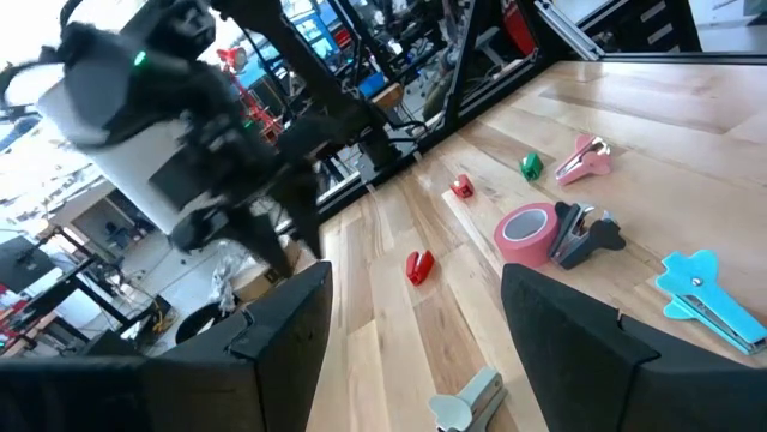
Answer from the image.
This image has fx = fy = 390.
Looking down the gripper's axis, the fingertips are behind the pink staple remover by 28.1 cm.
The left/right gap between the gripper fingers and the pink staple remover measures 18.7 cm to the right.
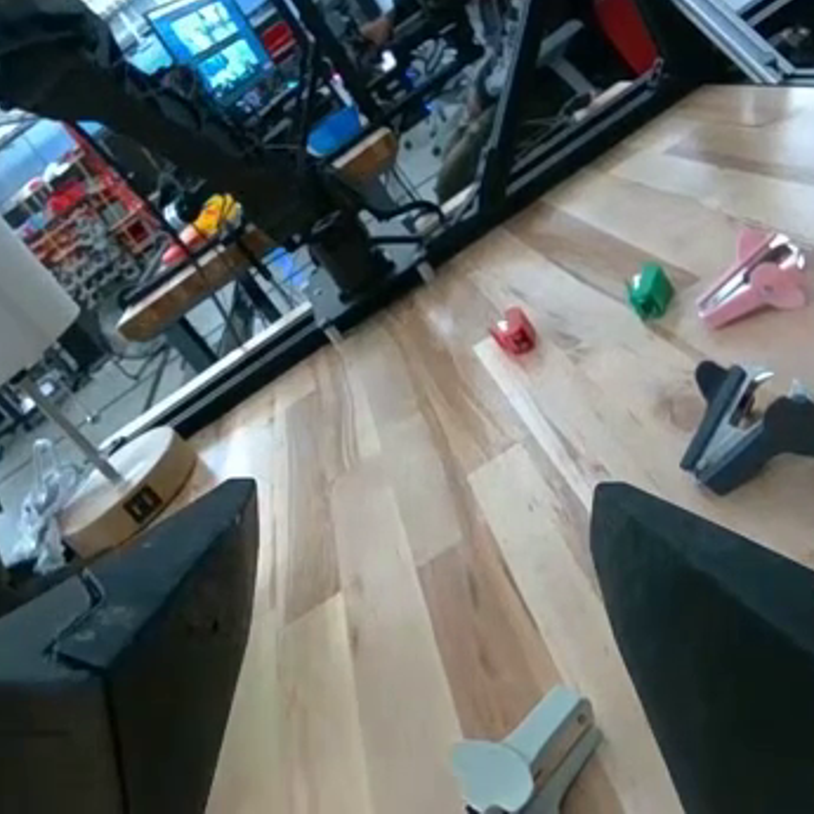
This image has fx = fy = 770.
Looking down the gripper's axis, the fingertips are behind the pink staple remover by 28.2 cm.
The left/right gap between the gripper fingers and the pink staple remover measures 18.8 cm to the right.
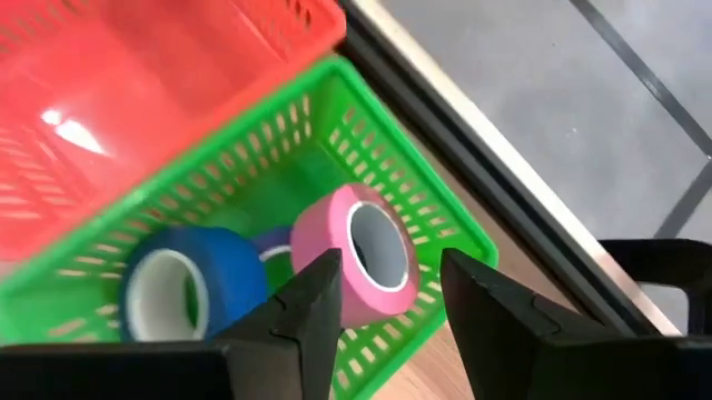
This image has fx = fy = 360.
Looking down the gripper's axis, the fingertips are behind the green basket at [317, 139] by 9.7 cm.
The left/right gap between the gripper fingers and the green basket measures 3.6 cm to the left.
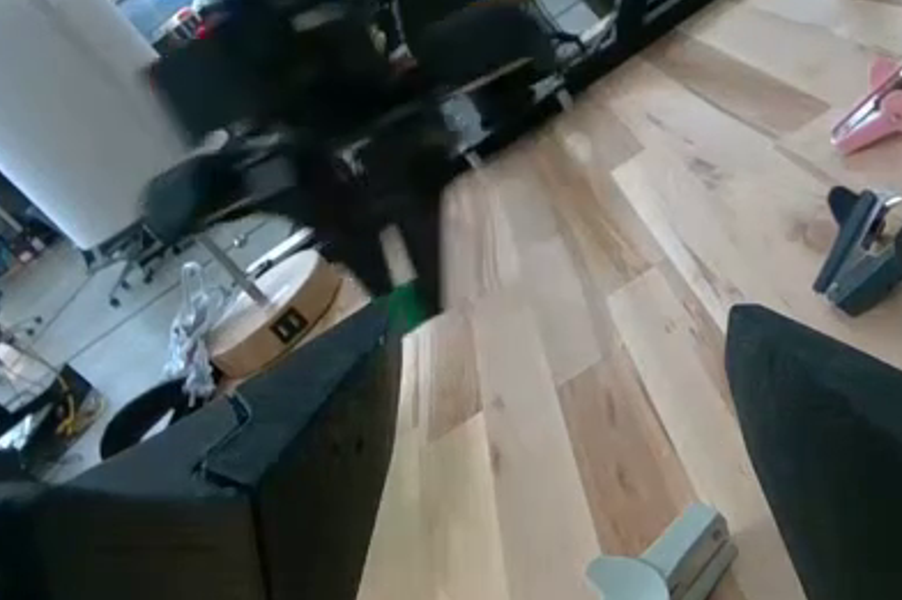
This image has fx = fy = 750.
Looking down the gripper's axis, the fingertips are behind the pink staple remover by 28.0 cm.
The left/right gap between the gripper fingers and the pink staple remover measures 18.9 cm to the right.
